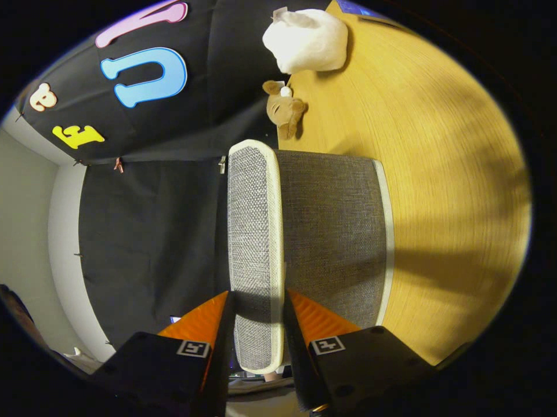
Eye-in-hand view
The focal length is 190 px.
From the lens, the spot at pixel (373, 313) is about 17 cm away.
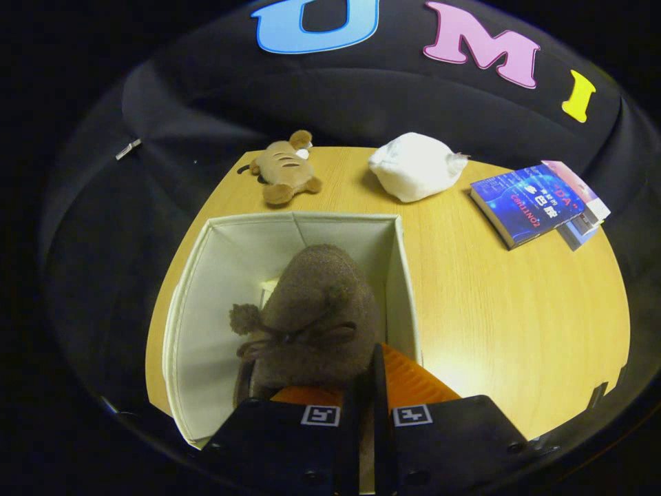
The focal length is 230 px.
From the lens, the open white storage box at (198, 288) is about 20 cm away.
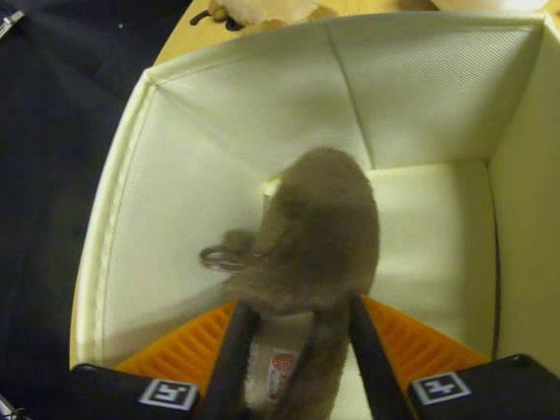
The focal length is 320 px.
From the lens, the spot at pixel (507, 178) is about 17 cm away.
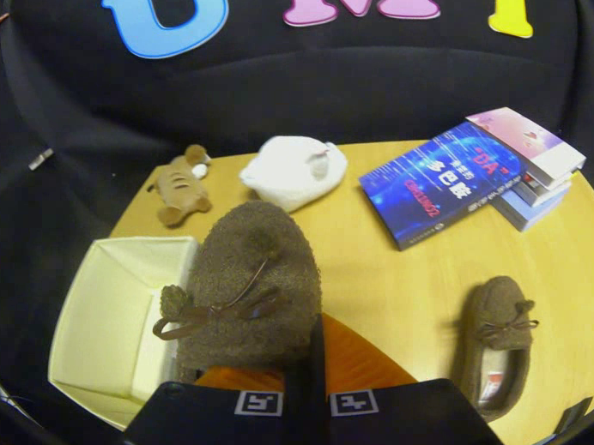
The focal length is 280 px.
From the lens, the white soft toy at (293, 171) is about 46 cm away.
